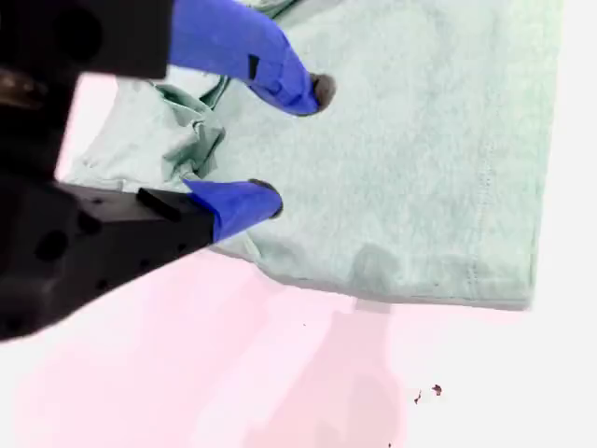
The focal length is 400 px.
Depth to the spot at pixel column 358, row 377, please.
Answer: 14.2 cm
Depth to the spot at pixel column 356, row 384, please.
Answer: 14.2 cm
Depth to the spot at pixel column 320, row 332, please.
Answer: 15.8 cm
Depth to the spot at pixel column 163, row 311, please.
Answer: 21.4 cm
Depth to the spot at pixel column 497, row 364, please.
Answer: 12.2 cm
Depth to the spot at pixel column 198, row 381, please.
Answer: 18.0 cm
